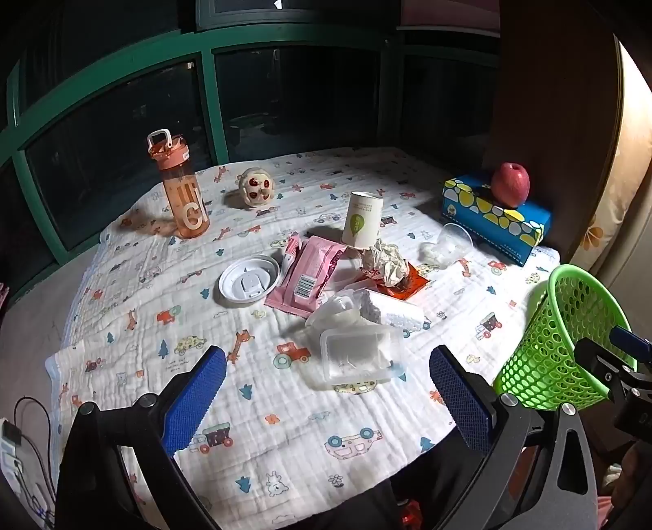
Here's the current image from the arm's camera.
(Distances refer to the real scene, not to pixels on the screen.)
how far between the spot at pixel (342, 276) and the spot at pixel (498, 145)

49.8 centimetres

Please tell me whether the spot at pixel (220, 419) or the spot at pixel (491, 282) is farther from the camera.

the spot at pixel (491, 282)

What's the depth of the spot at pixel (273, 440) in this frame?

21.5 centimetres

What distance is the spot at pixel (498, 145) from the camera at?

42.8 centimetres

